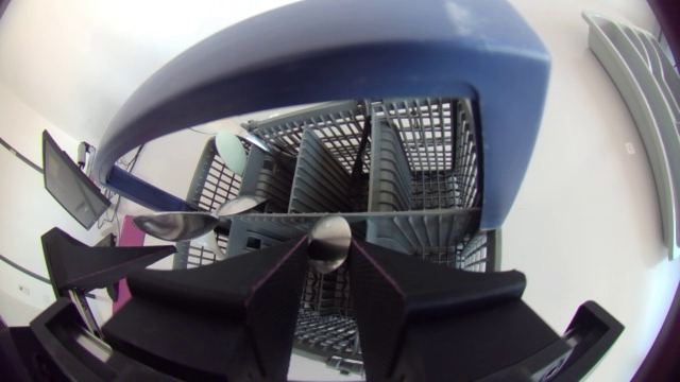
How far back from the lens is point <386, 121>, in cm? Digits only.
15.1

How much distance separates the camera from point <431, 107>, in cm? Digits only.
13.6

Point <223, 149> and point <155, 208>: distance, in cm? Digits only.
7.4

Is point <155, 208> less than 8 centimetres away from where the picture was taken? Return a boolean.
False

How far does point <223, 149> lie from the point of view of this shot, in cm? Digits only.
16.2

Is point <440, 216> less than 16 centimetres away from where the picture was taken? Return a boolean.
True

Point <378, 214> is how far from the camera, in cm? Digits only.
11.2

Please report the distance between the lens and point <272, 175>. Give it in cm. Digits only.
19.6

